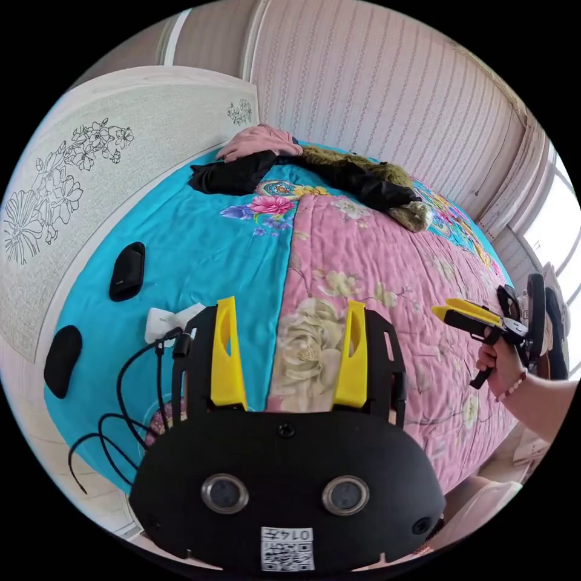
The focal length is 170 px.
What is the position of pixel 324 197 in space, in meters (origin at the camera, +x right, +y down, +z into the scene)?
(0.109, -0.343, 0.531)

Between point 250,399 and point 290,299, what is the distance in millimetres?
173

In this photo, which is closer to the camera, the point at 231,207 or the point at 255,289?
the point at 255,289

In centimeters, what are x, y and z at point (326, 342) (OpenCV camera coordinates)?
(5.4, 7.4, 26.3)

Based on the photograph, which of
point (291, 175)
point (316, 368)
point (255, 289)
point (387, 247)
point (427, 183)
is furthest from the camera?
point (427, 183)

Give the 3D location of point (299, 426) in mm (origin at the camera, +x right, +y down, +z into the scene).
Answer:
(2, 43, 47)

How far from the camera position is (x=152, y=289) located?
26.4 centimetres

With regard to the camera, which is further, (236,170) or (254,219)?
(236,170)

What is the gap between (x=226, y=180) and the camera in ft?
1.53

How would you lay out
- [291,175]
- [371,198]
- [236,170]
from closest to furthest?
[236,170]
[371,198]
[291,175]

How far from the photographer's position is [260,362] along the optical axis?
234mm

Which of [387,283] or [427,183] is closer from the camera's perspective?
[387,283]

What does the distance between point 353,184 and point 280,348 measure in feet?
2.15

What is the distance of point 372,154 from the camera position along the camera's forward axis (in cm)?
120.5

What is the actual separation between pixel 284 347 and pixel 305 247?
22.5 cm

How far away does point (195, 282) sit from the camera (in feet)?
0.95

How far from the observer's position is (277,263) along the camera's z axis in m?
0.34

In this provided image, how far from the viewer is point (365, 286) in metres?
0.34

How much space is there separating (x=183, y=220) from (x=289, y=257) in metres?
0.31

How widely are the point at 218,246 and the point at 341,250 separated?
280 millimetres

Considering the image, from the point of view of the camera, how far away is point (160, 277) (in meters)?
0.28

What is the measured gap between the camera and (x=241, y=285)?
0.30 m

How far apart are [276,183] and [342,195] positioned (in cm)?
25.9
